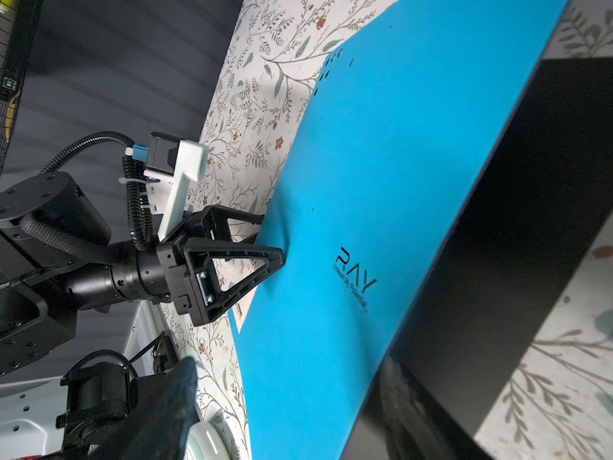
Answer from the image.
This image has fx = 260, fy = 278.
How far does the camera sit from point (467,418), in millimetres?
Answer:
167 mm.
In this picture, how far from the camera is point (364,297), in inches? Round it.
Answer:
5 in.
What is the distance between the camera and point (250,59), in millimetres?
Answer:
443 mm.
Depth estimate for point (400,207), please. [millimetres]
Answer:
118 mm.
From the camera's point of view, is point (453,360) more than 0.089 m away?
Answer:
Yes.
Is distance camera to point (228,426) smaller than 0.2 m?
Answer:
No.
